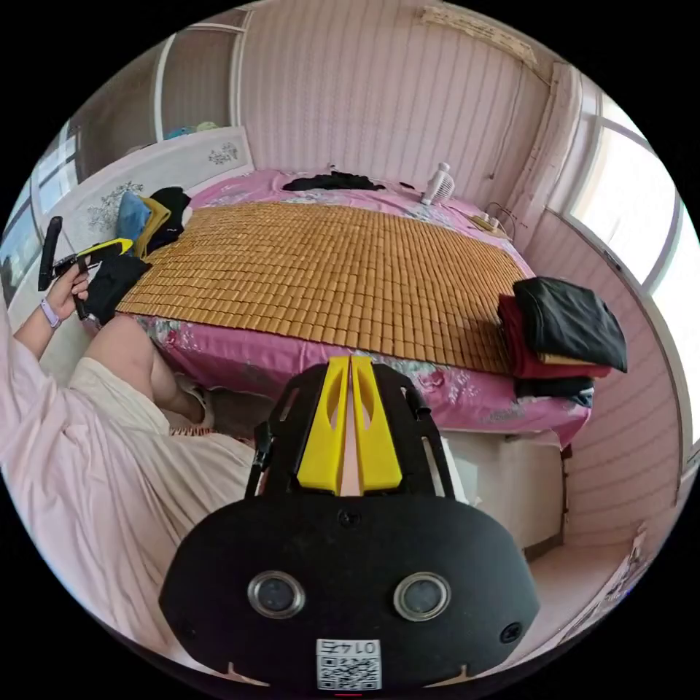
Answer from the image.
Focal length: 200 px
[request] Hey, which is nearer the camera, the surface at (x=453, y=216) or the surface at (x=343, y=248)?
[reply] the surface at (x=343, y=248)
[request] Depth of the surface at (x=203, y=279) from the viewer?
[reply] 504 mm
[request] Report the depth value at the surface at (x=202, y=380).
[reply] 516 mm
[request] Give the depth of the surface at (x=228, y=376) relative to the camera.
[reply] 476 mm
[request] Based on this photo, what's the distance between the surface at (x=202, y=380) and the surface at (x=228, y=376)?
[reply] 135 mm
